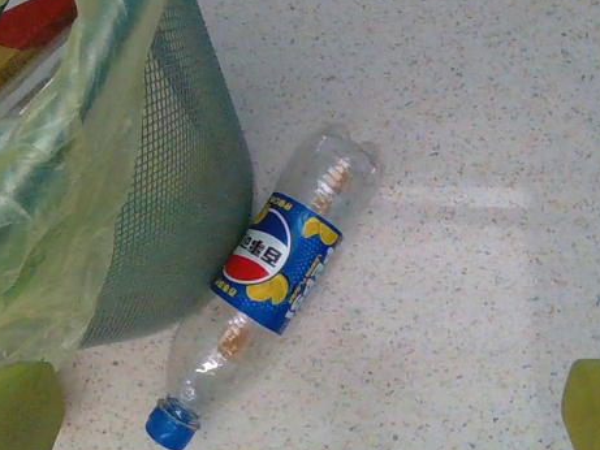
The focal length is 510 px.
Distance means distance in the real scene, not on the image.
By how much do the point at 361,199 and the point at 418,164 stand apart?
5.1 cm

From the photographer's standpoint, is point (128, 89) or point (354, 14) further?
point (354, 14)

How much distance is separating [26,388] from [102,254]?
0.066 meters

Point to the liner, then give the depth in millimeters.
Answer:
[107,76], 111 millimeters

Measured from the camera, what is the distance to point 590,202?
36.6cm

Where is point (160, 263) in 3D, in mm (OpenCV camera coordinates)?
(-62, 17, 228)

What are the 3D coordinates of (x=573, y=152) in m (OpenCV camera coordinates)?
(0.204, -0.054, 0.374)

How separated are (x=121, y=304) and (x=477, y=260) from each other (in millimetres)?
248

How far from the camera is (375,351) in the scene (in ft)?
1.178

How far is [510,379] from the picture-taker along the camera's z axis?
347 millimetres

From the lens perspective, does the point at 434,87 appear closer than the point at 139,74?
No

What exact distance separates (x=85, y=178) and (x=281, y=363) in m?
0.271

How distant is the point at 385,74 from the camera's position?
400 millimetres

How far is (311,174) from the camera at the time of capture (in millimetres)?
334

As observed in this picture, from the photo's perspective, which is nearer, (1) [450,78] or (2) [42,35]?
(2) [42,35]

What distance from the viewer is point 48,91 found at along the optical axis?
0.340ft

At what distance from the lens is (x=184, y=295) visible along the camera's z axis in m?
0.306

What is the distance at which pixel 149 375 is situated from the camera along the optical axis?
1.213 feet
